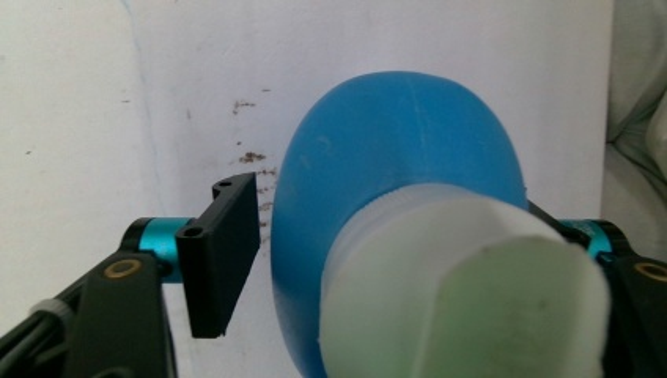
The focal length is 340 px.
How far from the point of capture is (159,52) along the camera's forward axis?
21.1 cm

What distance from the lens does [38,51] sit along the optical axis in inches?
8.16

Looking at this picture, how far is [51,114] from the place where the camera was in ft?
0.700

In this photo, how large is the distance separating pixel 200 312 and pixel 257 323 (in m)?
0.176

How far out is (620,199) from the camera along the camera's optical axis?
0.365 meters

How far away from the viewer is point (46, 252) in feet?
0.746

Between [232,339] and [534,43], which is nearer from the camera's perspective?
[534,43]

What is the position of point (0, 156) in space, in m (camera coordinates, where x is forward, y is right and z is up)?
(0.216, -0.212, 0.021)

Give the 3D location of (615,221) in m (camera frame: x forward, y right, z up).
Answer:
(0.363, 0.302, -0.034)

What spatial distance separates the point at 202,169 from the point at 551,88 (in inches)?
9.29

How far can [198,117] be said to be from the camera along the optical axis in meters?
0.217

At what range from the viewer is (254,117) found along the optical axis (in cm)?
21.9

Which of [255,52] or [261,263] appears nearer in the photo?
[255,52]

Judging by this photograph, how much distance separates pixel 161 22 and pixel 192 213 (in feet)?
0.395

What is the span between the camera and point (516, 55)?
0.219 meters

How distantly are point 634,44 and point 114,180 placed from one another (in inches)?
18.52
